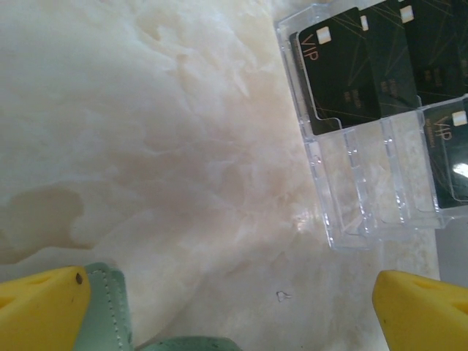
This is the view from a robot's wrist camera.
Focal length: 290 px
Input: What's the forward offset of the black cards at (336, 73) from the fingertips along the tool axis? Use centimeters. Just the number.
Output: 17.0
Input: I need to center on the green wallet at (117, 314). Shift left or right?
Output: left
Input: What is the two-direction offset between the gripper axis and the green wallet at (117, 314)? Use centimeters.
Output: left by 4.7 and down by 3.1
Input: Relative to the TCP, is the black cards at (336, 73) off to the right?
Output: Yes.
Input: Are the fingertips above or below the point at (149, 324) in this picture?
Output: Above.
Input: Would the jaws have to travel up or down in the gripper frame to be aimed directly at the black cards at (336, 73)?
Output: up
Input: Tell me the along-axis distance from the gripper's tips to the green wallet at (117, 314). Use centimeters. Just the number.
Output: 1.2
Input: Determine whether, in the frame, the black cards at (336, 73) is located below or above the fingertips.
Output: Above.
